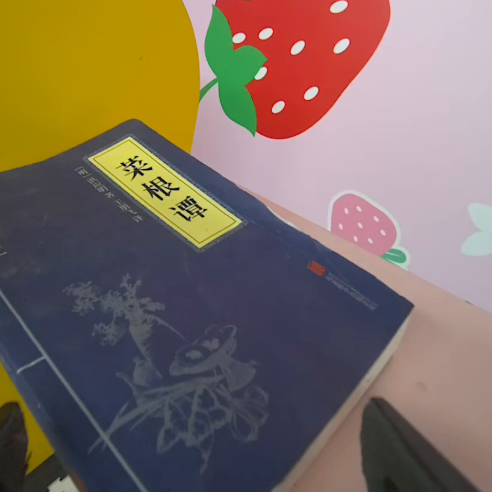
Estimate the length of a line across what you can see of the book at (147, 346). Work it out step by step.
Real span ≈ 13.9 cm
Opposite edges: (22, 395), (358, 266)
Apparent span = √((358 - 22)² + (395 - 266)²) = 360 px
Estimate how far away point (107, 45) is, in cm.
23.7
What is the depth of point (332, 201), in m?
0.413
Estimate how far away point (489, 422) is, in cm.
14.7
